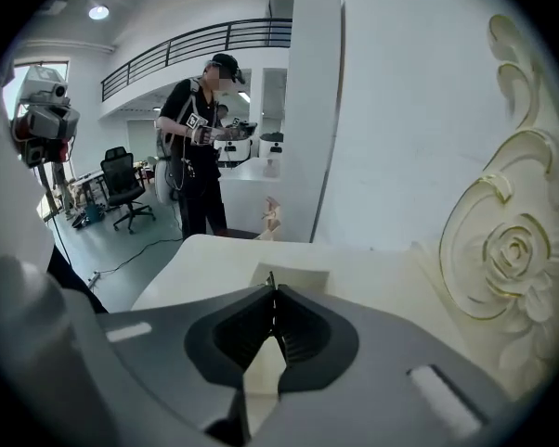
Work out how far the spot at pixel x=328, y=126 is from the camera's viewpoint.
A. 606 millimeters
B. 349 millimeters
A.
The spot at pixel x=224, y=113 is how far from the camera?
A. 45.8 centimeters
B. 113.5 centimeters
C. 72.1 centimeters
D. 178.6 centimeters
D.
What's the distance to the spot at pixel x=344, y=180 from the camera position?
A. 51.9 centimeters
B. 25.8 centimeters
A.
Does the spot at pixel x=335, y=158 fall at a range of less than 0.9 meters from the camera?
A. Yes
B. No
A.
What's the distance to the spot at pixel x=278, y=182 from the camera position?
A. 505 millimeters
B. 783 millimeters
B.
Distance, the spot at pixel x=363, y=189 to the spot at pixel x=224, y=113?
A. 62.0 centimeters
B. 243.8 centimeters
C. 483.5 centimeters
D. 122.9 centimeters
B.
